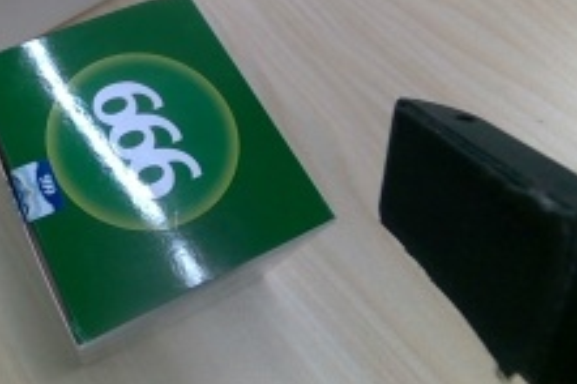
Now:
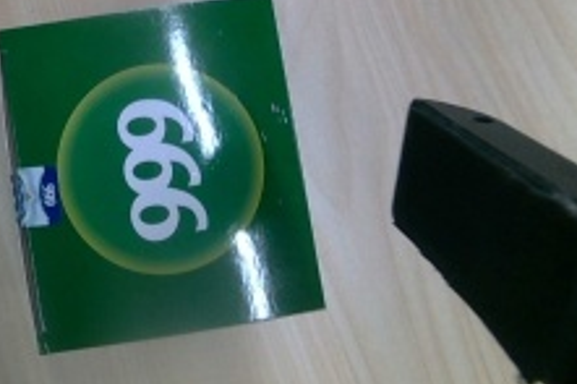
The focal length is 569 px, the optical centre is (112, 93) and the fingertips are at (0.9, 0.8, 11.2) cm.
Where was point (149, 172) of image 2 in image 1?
[134, 140]
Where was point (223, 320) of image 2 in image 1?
[246, 256]
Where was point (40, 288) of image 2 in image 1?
[55, 278]
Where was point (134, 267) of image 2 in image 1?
[146, 227]
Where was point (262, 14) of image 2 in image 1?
[189, 7]
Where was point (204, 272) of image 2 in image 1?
[214, 214]
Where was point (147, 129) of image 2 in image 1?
[120, 106]
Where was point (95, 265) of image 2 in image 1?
[107, 235]
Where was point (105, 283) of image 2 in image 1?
[121, 250]
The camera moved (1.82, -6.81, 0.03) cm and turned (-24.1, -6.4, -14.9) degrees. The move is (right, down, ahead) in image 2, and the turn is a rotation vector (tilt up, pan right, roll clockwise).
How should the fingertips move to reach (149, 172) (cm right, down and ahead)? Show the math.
In image 1: (134, 140)
Lens distortion: small
With the camera's turn undone = (134, 140) rotated by (24.1, 6.4, 14.9) degrees = (220, -92)
Disparity in y = -92 − 172 = -264 px
Pixels from centre = -92 − 93 = -185 px
Depth = (focal length × move down − pixels from centre × move ahead) / disparity = (569 × (-6.81) − (-185) × 0.03) / (-264) = (-3874.89 − (-5.55)) / (-264) = -3869.34 / (-264) = 14.7 cm
Right of the camera = (x − centre x) × depth / focal length = (149 − 112) × 14.7 / 569 = 1.0 cm
Down from the camera = (y − centre y) × depth / focal length = (172 − 93) × 14.7 / 569 = 2.0 cm
Offset = (right, down, depth) − fingertips = (1.0, 2.0, 14.7) − (0.9, 0.8, 11.2) = (0.1, 1.2, 3.5) cm
Between the fingers? no
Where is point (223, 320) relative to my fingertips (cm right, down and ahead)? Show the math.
In image 1: (246, 256)
Lens distortion: small
With the camera's turn undone = (246, 256) rotated by (24.1, 6.4, 14.9) degrees = (293, 52)
Disparity in y = 52 − 320 = -268 px
Pixels from centre = 52 − 93 = -41 px
Depth = (focal length × move down − pixels from centre × move ahead) / disparity = (569 × (-6.81) − (-41) × 0.03) / (-268) = (-3874.89 − (-1.23)) / (-268) = -3873.66 / (-268) = 14.5 cm
Right of the camera = (x − centre x) × depth / focal length = (223 − 112) × 14.5 / 569 = 2.8 cm
Down from the camera = (y − centre y) × depth / focal length = (320 − 93) × 14.5 / 569 = 5.8 cm
Offset = (right, down, depth) − fingertips = (2.8, 5.8, 14.5) − (0.9, 0.8, 11.2) = (1.9, 5.0, 3.3) cm
Between the fingers? no
